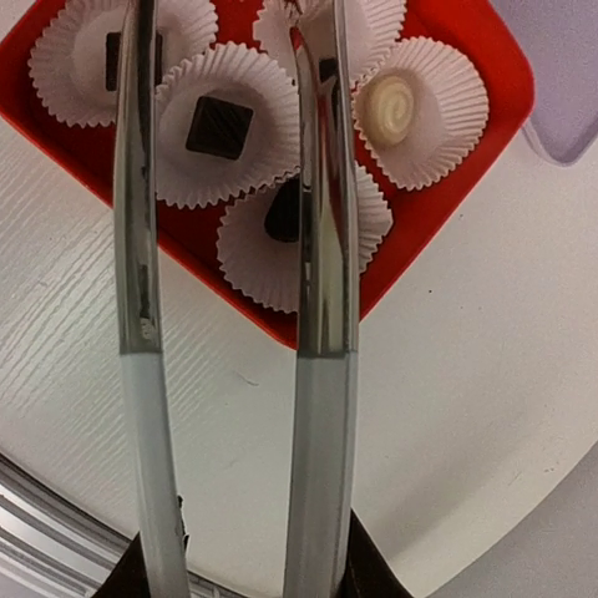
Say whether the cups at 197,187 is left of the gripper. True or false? True
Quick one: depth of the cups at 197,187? 18.2 cm
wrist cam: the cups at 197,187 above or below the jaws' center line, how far 5.1 cm up
